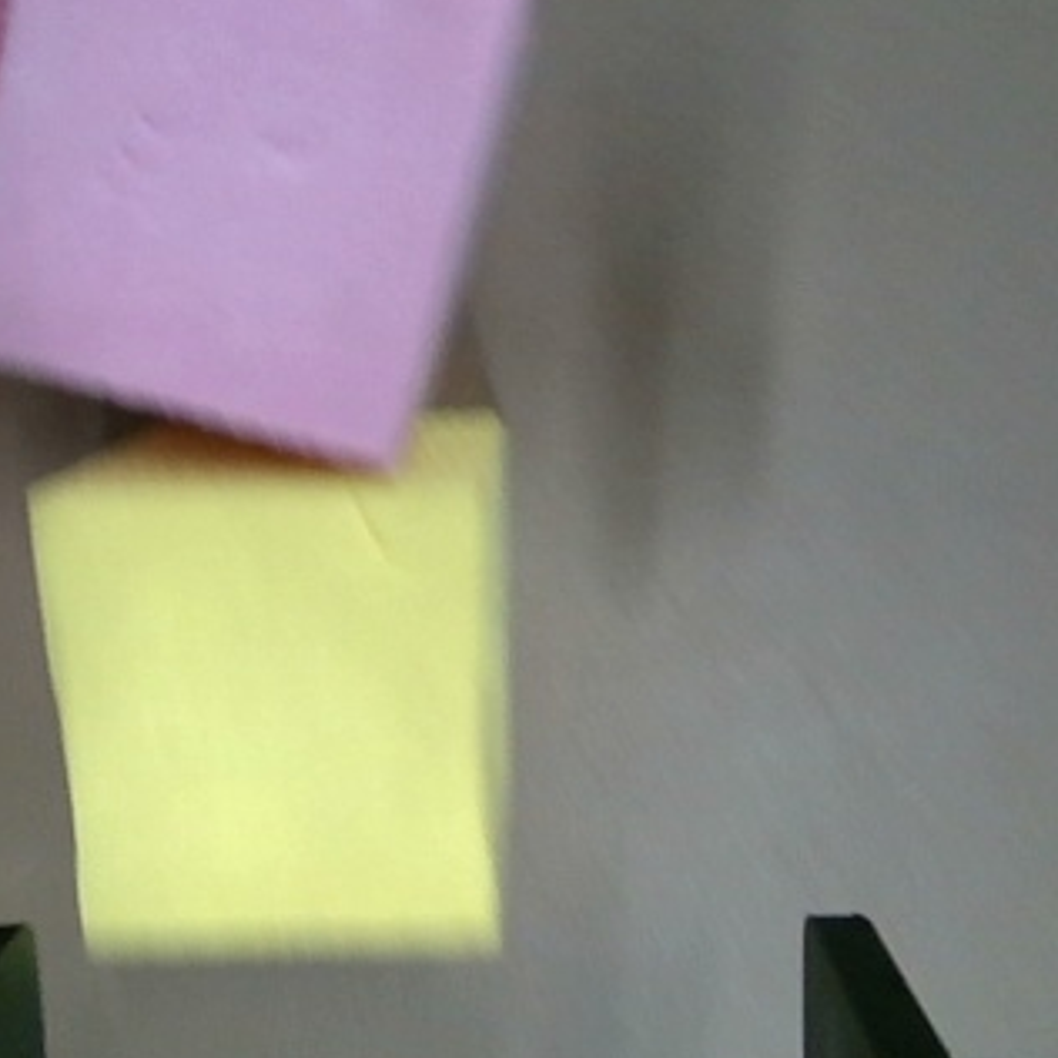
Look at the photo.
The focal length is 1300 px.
- will need to grip the yellow block @ (276, 627), how wide is it
Use centimeters. Leave out the unit.
= 5.7
